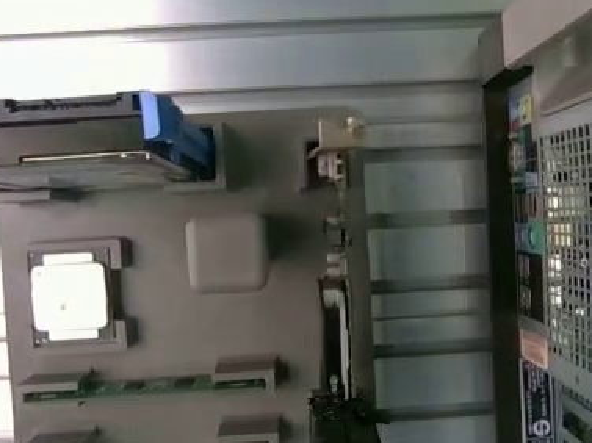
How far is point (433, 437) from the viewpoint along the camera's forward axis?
378 millimetres

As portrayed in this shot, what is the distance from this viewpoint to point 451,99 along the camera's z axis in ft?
1.23

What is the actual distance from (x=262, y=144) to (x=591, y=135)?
18.3 centimetres

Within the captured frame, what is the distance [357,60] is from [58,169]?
7.96 inches

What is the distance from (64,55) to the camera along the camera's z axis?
37.4 cm

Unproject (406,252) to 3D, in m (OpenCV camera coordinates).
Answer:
(0.068, 0.019, 0.376)

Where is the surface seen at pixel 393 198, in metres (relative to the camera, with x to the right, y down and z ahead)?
(0.060, -0.014, 0.376)

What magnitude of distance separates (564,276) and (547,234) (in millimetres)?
25

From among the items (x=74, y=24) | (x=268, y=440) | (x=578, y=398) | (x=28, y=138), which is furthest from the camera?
(x=74, y=24)

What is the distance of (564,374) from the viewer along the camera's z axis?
0.980 feet

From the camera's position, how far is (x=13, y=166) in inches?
8.78

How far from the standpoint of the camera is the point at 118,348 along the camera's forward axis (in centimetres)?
35.8

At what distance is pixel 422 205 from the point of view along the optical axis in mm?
376

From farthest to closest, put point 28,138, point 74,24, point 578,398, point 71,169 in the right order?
1. point 74,24
2. point 578,398
3. point 71,169
4. point 28,138

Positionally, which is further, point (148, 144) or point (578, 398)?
point (578, 398)

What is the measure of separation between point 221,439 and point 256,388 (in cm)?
3.6

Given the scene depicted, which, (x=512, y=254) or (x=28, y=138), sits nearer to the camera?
(x=28, y=138)

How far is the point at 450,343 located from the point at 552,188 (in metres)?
0.12

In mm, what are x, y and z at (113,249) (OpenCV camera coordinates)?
(-105, 16, 359)

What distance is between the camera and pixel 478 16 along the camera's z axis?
37.2 cm

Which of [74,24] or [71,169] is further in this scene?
[74,24]

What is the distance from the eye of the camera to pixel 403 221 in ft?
1.23

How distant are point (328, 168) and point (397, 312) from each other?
0.389 feet
